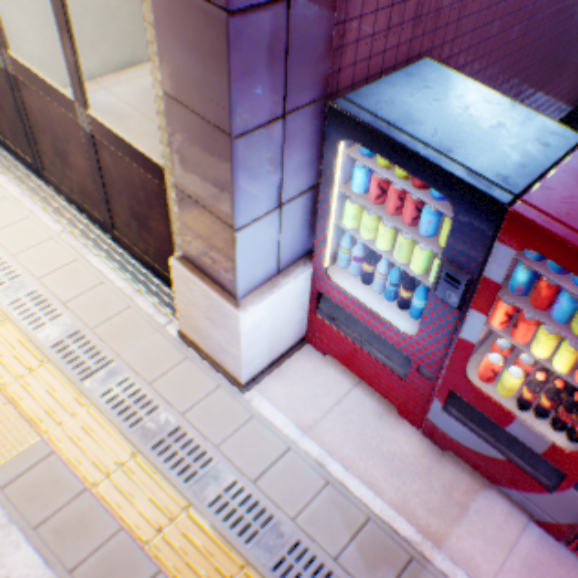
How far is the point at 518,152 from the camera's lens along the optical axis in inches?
111

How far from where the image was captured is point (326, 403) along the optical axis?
4.22 m

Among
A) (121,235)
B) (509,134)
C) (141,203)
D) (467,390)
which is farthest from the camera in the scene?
(121,235)

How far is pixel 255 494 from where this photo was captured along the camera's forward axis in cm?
379

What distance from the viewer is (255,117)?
2.83 metres

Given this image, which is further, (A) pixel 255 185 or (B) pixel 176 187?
(B) pixel 176 187

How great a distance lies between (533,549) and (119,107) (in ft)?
19.0

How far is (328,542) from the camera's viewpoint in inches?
141

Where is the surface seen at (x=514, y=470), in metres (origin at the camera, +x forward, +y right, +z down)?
(3.48, 1.41, 1.13)

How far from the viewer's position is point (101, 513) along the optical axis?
3722 millimetres

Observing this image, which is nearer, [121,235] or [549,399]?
[549,399]

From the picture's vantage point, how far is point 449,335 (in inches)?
129

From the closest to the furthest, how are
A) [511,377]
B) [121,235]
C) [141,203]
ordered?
[511,377] → [141,203] → [121,235]

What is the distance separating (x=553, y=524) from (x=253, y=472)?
6.28ft

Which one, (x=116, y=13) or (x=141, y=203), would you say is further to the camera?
(x=116, y=13)

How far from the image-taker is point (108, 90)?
270 inches

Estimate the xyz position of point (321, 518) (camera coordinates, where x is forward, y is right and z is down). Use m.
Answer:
(3.68, 0.22, 1.41)

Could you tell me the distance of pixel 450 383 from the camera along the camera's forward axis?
3.49m

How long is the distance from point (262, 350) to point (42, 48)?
4297mm

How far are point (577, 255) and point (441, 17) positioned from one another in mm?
2131

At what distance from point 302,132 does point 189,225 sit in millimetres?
928

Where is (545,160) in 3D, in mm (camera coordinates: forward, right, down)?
(2794, 1317, -659)

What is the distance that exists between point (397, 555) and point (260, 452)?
108 cm
